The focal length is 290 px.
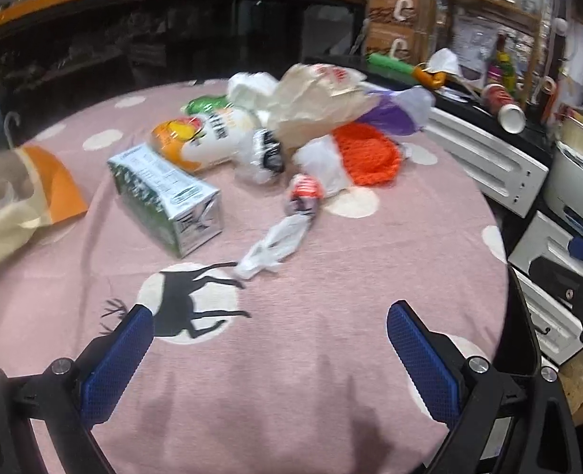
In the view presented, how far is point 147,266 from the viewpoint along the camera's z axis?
8.11 inches

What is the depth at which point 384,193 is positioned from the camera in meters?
0.308

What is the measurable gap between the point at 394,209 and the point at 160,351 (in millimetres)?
250

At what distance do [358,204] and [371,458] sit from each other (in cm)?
22.9

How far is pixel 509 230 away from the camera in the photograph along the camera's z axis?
63.2 cm

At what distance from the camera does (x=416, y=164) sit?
37.4 cm

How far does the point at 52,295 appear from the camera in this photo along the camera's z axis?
0.554ft

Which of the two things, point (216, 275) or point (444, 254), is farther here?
point (444, 254)

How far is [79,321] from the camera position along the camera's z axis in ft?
0.525

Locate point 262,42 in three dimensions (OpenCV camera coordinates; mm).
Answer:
(-135, -1017, 1277)

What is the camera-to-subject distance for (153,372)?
14.8 centimetres

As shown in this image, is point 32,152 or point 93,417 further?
point 32,152

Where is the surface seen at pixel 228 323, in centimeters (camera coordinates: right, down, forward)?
(-4.0, 5.7, 18.1)

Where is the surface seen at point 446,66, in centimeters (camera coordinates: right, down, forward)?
(45.1, -47.0, 63.2)

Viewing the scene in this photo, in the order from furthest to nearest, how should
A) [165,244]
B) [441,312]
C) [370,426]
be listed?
[165,244] > [441,312] > [370,426]

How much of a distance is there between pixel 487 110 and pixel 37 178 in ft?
2.933

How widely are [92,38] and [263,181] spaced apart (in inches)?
78.41

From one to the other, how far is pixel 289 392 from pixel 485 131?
27.74 inches

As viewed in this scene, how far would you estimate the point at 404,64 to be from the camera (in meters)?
0.801

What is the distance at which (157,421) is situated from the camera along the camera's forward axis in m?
0.126

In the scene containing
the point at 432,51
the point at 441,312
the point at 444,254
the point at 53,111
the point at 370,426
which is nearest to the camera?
the point at 370,426

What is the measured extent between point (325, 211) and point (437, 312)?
13.8 cm

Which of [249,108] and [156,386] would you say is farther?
[249,108]
